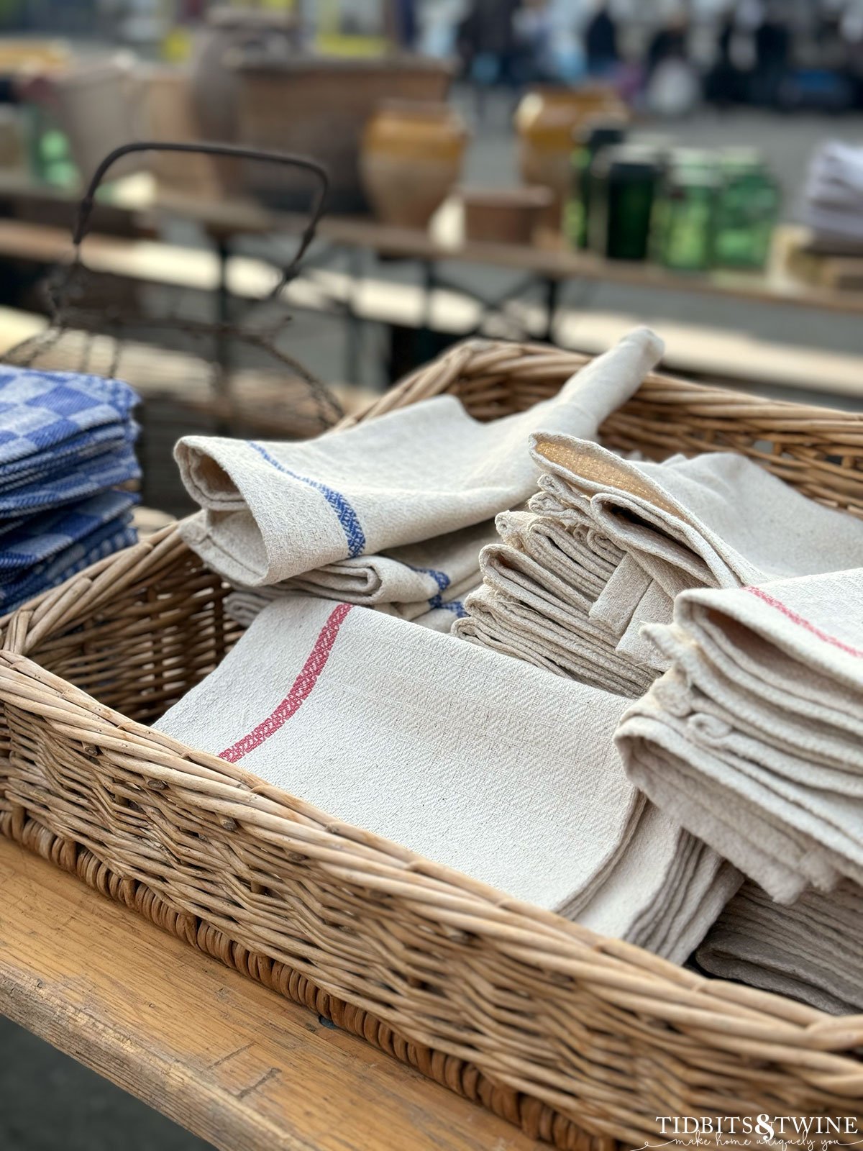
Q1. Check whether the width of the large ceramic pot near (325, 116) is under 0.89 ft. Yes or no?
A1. No

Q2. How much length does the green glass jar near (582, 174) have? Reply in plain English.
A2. Looks like 0.8 ft.

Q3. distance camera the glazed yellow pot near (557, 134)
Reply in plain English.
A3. The glazed yellow pot near (557, 134) sits about 12.5 ft away.

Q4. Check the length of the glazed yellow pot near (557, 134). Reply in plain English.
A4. It's about 0.9 ft long.

